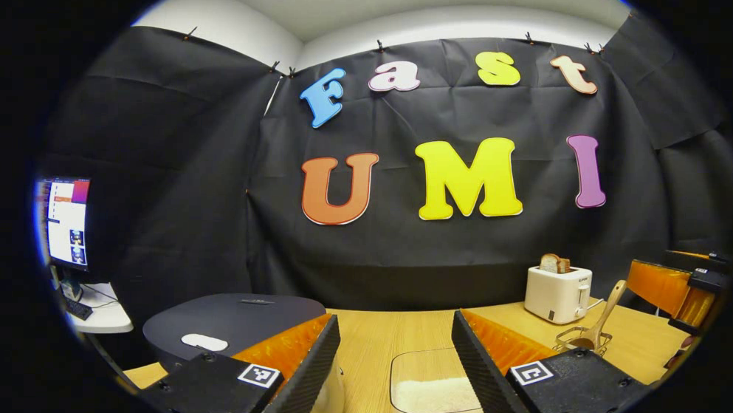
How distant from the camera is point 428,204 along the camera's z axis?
72.8 centimetres

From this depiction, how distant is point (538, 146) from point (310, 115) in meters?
0.96

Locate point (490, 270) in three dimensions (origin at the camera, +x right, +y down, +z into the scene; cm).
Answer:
(37.9, 22.3, 62.6)

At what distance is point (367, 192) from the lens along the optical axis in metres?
0.82

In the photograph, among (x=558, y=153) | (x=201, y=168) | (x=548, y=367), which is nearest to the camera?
(x=548, y=367)

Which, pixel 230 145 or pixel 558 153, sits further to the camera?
pixel 230 145

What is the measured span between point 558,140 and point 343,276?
926 millimetres

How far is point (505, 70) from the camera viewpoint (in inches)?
25.68

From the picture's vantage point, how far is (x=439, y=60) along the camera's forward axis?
2.594 feet

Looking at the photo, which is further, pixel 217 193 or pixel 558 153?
pixel 217 193

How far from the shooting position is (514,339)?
81mm

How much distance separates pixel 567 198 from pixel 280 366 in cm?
82.1

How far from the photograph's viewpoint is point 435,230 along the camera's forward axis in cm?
70.7

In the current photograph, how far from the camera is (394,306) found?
726 millimetres

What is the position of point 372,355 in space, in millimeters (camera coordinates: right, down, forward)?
(0, 376, 428)

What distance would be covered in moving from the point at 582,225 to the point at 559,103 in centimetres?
50.7

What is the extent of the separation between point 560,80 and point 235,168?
1443mm

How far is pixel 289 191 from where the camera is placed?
0.94 metres

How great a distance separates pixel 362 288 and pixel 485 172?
0.60 meters

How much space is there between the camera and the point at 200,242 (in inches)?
30.60

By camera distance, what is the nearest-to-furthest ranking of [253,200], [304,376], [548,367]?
[548,367] < [304,376] < [253,200]

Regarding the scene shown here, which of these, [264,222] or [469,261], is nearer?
[469,261]

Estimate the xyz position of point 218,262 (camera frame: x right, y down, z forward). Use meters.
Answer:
(-0.639, 0.253, 0.823)
